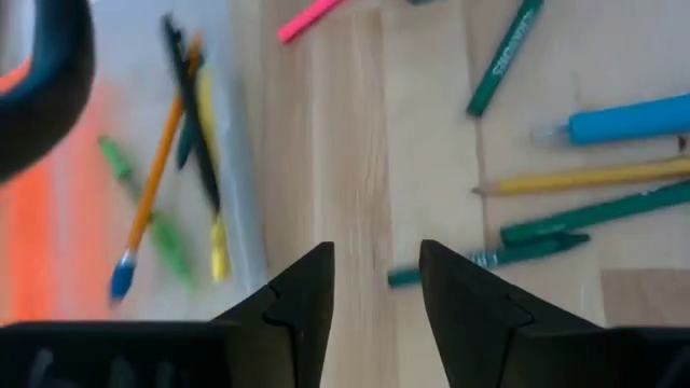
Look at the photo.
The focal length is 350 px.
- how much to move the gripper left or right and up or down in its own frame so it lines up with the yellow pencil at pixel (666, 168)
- right: 114 mm, up: 20 mm
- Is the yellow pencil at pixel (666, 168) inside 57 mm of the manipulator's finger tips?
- no
